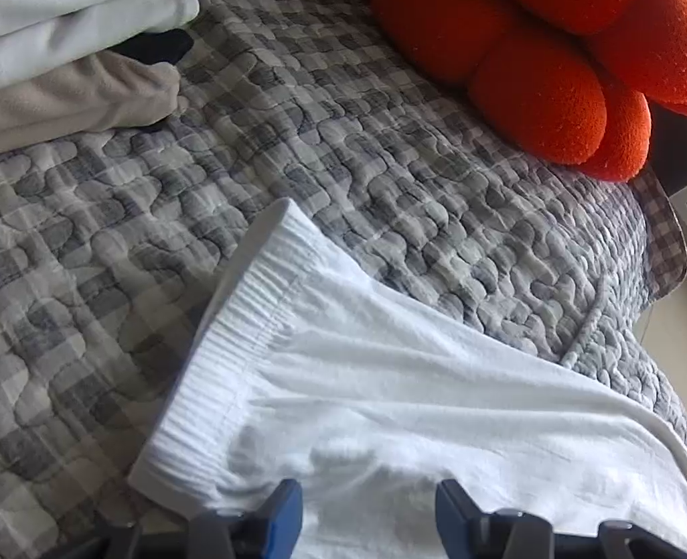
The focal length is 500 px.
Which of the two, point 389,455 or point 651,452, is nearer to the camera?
point 389,455

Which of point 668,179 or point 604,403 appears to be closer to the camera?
point 604,403

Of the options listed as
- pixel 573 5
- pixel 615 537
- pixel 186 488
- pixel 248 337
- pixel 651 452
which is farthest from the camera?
pixel 573 5

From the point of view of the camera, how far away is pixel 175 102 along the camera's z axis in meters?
0.23

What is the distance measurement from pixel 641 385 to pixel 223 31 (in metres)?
0.35

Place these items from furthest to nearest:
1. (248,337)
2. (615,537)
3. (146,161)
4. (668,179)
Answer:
(668,179) → (146,161) → (248,337) → (615,537)

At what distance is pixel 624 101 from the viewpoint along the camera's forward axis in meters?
0.40

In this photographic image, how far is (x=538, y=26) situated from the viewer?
14.21 inches

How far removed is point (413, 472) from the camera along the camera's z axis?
159 millimetres

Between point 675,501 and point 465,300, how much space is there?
19.2 centimetres

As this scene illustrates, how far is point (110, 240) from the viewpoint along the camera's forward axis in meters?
0.19

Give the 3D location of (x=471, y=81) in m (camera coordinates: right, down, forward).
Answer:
(0.101, -0.166, 0.380)

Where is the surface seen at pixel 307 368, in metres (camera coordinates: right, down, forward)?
(-0.014, 0.033, 0.186)

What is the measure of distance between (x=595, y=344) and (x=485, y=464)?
141 millimetres

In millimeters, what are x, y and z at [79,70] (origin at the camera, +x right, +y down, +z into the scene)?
(-113, -95, 182)

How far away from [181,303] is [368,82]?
0.23m

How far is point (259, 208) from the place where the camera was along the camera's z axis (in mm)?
240

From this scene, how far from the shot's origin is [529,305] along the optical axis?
11.70 inches

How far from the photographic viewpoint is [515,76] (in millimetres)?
360

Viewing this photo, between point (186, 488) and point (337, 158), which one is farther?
point (337, 158)

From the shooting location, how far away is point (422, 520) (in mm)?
152

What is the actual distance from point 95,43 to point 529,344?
271 mm

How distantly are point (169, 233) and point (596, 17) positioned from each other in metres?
0.35
